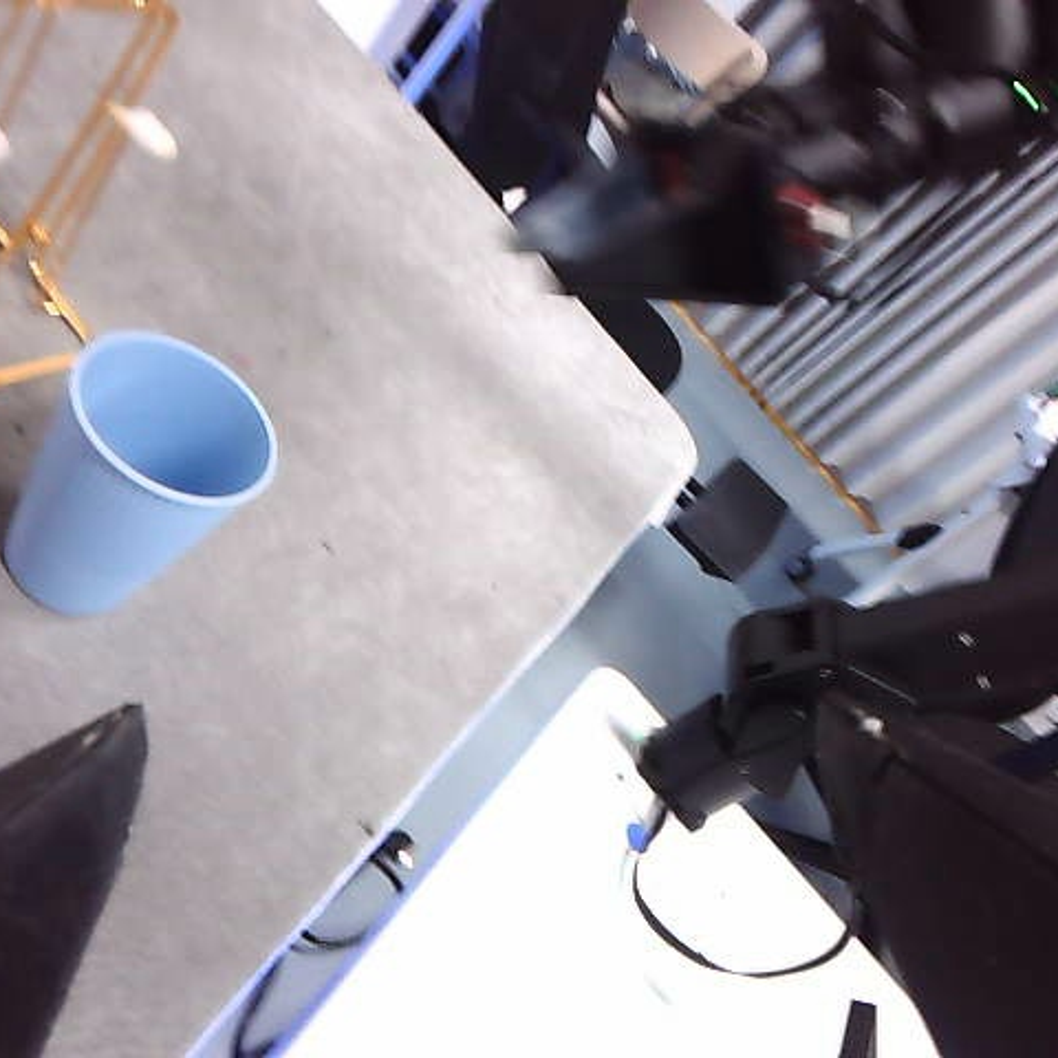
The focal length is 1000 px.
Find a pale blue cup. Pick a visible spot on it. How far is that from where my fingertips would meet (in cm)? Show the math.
Where the fingertips would meet: at (483, 732), depth ≈ 13.3 cm
Pale blue cup: at (162, 441), depth ≈ 41.7 cm
Ahead = object depth - fingertip depth = 41.7 - 13.3 = 28.4 cm
Right of the fingertips ≈ -13.4 cm
Down from the fingertips ≈ -6.4 cm
Total distance = √(ahead² + right² + down²) = √(28.4² + (-13.4)² + (-6.4)²) = 32.0 cm
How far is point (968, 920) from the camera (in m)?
0.08
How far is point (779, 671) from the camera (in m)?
0.53
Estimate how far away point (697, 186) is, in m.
0.36
